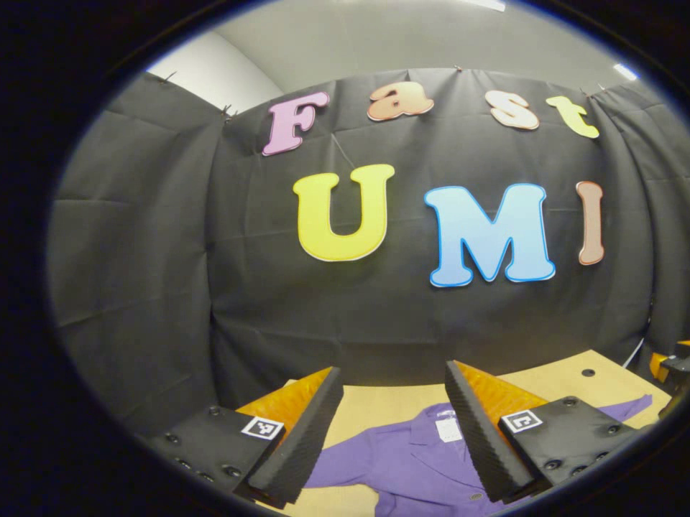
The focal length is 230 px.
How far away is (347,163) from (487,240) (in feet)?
1.792

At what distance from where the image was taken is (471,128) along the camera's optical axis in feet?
1.948

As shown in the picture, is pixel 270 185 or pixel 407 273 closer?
pixel 407 273

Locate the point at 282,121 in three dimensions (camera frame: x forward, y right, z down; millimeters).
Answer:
(888, -336, -731)

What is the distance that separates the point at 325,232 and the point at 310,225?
64 millimetres

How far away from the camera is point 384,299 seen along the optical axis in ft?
2.186

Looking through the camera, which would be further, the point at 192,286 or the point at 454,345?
the point at 192,286

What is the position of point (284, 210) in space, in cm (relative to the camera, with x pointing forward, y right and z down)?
(81.1, -22.8, -19.7)

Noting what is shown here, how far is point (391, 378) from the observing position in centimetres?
65.0

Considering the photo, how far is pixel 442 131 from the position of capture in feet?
2.064

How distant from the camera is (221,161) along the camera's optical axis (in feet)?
3.211

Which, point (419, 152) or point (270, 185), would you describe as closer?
point (419, 152)

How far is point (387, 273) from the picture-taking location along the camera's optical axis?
2.190ft

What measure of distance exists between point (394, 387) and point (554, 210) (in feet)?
2.748

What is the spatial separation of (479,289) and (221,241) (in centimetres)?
101.3

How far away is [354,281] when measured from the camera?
0.697 m

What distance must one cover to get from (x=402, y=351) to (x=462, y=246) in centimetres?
40.7

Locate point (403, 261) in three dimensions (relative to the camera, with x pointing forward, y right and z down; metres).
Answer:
(0.654, 0.170, 0.008)

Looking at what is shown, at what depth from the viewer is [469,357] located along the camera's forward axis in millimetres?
573

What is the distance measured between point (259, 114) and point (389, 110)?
718 mm

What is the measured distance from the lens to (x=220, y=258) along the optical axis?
902mm
